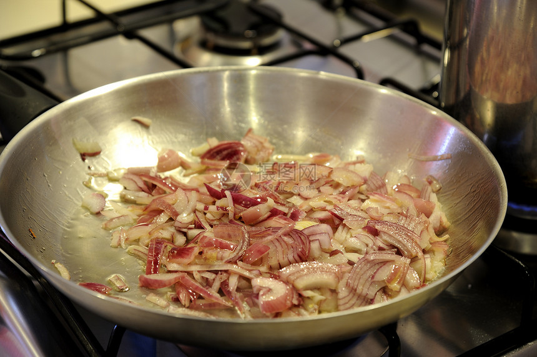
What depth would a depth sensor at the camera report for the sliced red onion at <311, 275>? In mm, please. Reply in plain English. Roughly 445 millimetres.
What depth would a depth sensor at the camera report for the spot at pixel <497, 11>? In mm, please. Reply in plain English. Roughly 481 millimetres.
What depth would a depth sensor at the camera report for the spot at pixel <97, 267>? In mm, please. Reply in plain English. Roughly 478 millimetres.
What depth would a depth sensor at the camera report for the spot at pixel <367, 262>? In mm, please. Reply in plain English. Roughly 456 millimetres.
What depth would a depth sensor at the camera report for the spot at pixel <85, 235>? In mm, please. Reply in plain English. Roughly 498 millimetres.
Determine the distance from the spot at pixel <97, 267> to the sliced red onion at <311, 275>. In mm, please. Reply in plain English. About 128 millimetres.
